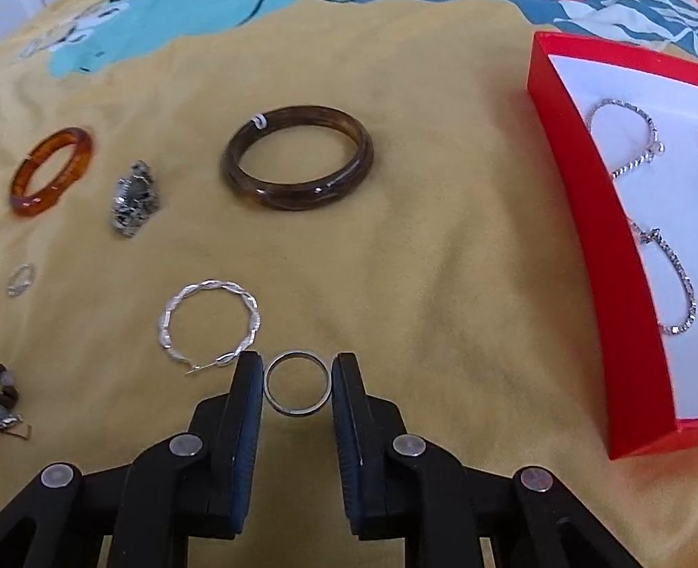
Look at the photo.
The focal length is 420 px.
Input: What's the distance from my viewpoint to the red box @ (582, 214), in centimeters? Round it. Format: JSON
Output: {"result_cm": 15}
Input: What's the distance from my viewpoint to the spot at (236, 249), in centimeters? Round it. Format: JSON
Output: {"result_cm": 17}
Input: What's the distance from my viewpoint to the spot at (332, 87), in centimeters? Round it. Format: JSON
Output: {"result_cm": 23}
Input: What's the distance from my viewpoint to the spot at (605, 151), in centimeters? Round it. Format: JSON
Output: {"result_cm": 18}
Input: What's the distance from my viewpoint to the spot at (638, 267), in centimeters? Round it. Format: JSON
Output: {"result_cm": 11}
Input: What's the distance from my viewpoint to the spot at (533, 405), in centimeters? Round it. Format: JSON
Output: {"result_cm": 12}
